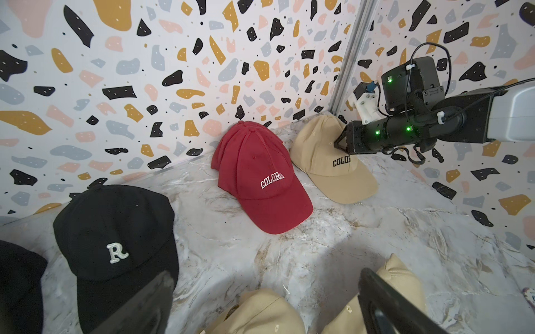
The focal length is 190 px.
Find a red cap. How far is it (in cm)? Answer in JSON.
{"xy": [257, 175], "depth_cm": 42.0}
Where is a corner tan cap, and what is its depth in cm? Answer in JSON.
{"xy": [337, 172], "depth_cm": 49.4}
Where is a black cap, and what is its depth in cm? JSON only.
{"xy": [114, 225], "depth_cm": 31.8}
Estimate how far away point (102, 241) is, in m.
0.311
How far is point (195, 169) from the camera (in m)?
0.516
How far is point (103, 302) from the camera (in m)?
0.307
